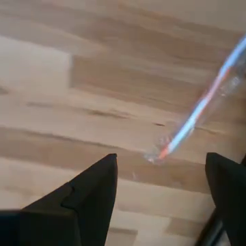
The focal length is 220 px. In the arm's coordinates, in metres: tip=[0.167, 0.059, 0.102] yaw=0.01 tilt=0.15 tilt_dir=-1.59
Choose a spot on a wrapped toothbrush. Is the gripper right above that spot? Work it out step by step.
Wrapped toothbrush: at (230, 78)
Spot straight below the gripper: (155, 82)
Error right in the picture ≈ 0.071 m
Error up in the picture ≈ 0.004 m
Picture right, in the arm's axes = (cos(yaw), sin(yaw)) = (cos(0.01), sin(0.01)) = (1.000, 0.010)
Picture up, in the arm's axes = (-sin(yaw), cos(yaw)) = (-0.010, 1.000)
Move = error right × picture right + error up × picture up = 0.071 × (1.000, 0.010) + 0.004 × (-0.010, 1.000) = (0.071, 0.005) m
Target = tip + move = (0.167, 0.059) + (0.071, 0.005) = (0.238, 0.064) m
Distance to move = √(0.071² + 0.005²) = 0.071 m
Lined up (within 0.02 m)? 0.071 ≥ 0.02, so no
